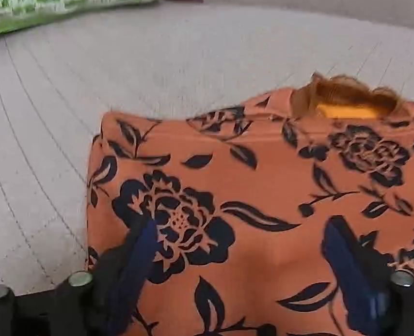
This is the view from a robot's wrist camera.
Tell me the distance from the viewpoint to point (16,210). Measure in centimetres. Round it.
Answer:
21 centimetres.
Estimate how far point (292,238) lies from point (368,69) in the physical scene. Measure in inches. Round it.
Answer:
13 inches.
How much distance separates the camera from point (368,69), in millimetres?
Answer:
373 millimetres.
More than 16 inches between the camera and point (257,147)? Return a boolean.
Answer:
False
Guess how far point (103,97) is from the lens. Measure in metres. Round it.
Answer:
0.31 metres.
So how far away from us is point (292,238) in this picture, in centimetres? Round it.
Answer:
18 centimetres.
